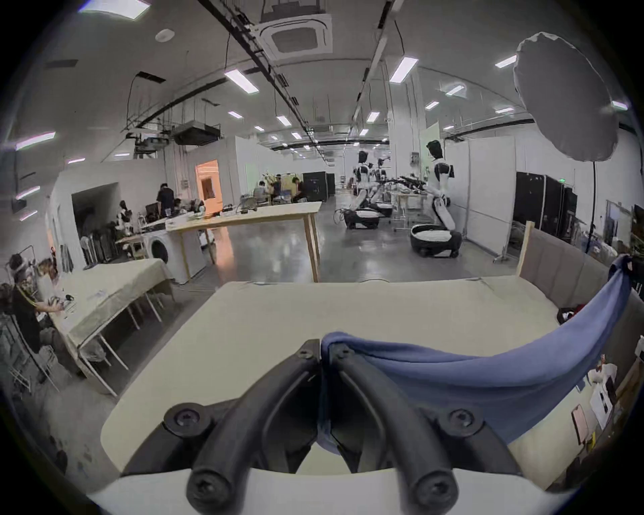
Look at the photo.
The spot at (x=204, y=339) appears at a camera distance of 0.66 meters.
The z-distance from the camera to the spot at (x=229, y=215) is 1.85 meters.
The distance of the spot at (x=229, y=215) from the spot at (x=484, y=200) is about 3.52 meters.
Taking the spot at (x=484, y=200) as the reference, the spot at (x=377, y=111) is farther away by 2.77 meters.
The distance from the camera to the spot at (x=446, y=227) is 2.18 meters.
From the camera's viewpoint, the farther of the spot at (x=401, y=137) and the spot at (x=458, y=240) is the spot at (x=401, y=137).
The vector from the spot at (x=401, y=137) to the spot at (x=377, y=111) has a length of 1.54 meters.
